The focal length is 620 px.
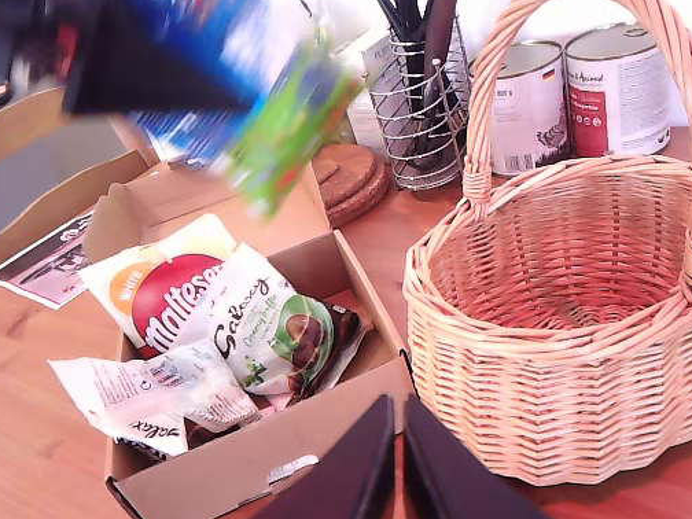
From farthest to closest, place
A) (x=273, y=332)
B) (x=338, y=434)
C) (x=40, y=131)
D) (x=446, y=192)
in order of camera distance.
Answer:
1. (x=40, y=131)
2. (x=446, y=192)
3. (x=273, y=332)
4. (x=338, y=434)

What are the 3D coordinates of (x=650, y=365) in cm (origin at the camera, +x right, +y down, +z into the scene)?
(14.8, 5.2, 29.4)

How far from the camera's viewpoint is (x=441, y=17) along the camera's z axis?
645 mm

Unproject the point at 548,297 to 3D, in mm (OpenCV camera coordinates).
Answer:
(156, 29, 470)

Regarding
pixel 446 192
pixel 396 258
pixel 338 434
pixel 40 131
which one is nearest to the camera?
pixel 338 434

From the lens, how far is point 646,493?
336 mm

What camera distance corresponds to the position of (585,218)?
0.440 meters

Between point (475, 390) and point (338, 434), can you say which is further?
point (338, 434)

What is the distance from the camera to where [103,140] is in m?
1.062

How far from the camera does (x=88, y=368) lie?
0.411 m

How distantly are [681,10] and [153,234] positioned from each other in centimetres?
59.8

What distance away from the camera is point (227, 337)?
499 mm

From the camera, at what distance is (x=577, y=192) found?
1.415 feet

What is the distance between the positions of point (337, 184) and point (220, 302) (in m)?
0.267

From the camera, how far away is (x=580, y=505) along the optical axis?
342mm

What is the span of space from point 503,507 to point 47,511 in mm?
478

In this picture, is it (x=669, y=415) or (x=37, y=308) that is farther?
(x=37, y=308)

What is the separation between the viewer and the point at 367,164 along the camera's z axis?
75.4 cm

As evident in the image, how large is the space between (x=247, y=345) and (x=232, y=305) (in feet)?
0.132

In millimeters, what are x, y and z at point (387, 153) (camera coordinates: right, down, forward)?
(48, -122, 714)

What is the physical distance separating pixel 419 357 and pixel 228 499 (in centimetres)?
16.7

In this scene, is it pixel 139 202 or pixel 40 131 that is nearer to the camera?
pixel 139 202
